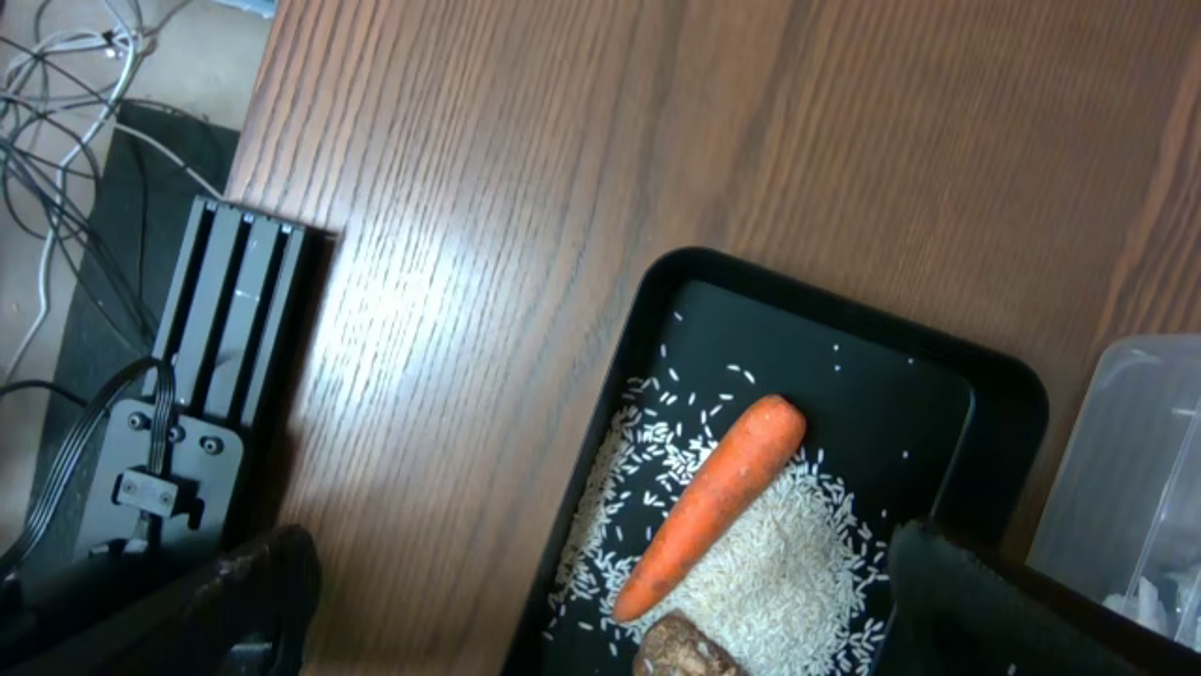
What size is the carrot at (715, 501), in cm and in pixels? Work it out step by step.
Real size: about 13.4 cm
Opposite edges: (623, 620), (790, 405)
Size in pixels = sqrt((790 - 623)^2 + (620 - 405)^2) = 272 px
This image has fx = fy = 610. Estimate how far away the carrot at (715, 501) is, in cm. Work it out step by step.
Distance from the camera = focal length * real size / size in pixels = 610 * 13.4 / 272 = 30.1 cm
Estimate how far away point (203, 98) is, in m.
1.109
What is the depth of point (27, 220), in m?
1.129
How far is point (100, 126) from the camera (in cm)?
112.0
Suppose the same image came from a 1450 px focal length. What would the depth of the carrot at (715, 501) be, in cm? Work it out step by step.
Distance from the camera = focal length * real size / size in pixels = 1450 * 13.4 / 272 = 71.4 cm
